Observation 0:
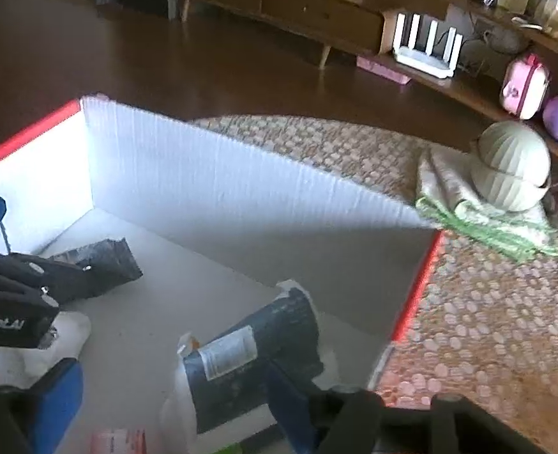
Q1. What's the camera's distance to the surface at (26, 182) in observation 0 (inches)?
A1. 12.1

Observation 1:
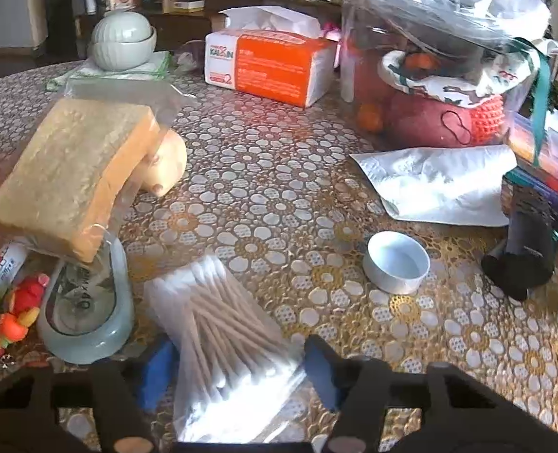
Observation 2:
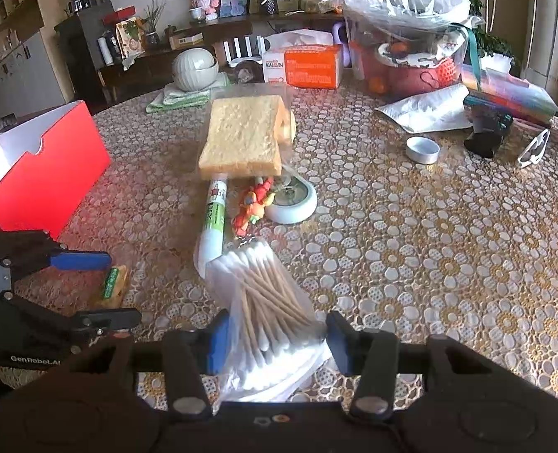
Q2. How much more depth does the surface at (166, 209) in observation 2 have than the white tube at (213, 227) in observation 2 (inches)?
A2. 2.1

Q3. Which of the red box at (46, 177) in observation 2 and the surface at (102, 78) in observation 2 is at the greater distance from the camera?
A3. surface at (102, 78) in observation 2

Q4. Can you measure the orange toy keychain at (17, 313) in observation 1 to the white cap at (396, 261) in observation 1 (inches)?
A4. 8.1

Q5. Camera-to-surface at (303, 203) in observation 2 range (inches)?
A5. 10.4

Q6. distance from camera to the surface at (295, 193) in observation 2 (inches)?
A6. 10.8

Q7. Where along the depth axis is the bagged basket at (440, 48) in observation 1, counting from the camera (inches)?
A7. 10.6

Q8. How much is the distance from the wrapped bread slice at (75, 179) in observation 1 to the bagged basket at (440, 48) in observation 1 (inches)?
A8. 11.8

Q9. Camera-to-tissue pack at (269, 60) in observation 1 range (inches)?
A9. 14.0

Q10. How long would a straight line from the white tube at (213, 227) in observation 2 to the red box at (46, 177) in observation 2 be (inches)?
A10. 8.9

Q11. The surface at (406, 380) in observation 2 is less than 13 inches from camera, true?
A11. yes

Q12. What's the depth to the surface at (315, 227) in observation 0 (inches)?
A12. 12.0

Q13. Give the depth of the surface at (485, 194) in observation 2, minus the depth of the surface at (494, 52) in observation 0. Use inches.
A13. -54.1

